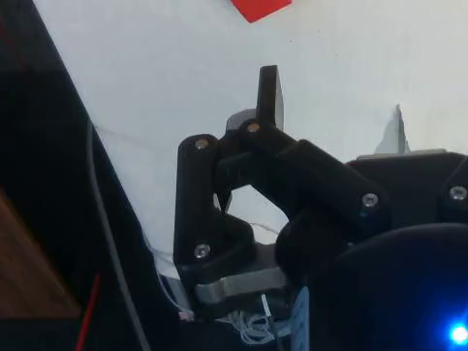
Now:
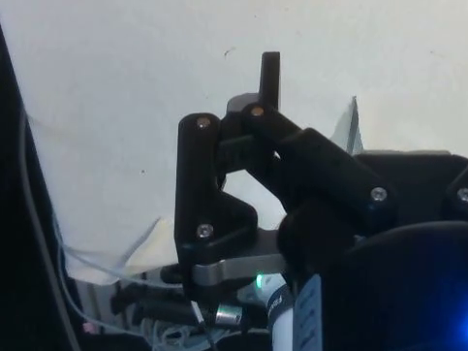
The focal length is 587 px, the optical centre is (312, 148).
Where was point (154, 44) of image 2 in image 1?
[201, 74]
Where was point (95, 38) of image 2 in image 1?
[149, 74]
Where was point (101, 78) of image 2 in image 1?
[159, 107]
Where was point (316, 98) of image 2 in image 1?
[360, 108]
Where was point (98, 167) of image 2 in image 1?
[169, 182]
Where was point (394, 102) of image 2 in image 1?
[440, 106]
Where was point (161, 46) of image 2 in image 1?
[207, 75]
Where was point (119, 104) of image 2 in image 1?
[179, 128]
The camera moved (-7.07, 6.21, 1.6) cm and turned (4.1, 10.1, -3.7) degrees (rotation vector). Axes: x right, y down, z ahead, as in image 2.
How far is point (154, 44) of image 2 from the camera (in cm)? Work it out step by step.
Match in image 1: (201, 74)
Lens distortion: small
With the camera's turn undone = (201, 74) rotated by (-4.1, -10.1, 3.7) degrees = (94, 103)
Disparity in x = 94 - 154 = -60 px
Pixels from centre = 94 - 312 = -218 px
Depth = (focal length * move right - pixels from centre * move ahead) / disparity = (587 * (-7.07) - (-218) * 1.6) / (-60) = (-4150.09 - (-348.8)) / (-60) = -3801.29 / (-60) = 63.4 cm
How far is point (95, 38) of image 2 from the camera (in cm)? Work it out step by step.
Match in image 1: (149, 74)
Lens distortion: small
With the camera's turn undone = (149, 74) rotated by (-4.1, -10.1, 3.7) degrees = (36, 98)
Disparity in y = 98 - 38 = 60 px
Pixels from centre = 98 - 148 = -50 px
Depth = (focal length * move down - pixels from centre * move ahead) / disparity = (587 * 6.21 - (-50) * 1.6) / 60 = (3645.27 - (-80)) / 60 = 3725.27 / 60 = 62.1 cm
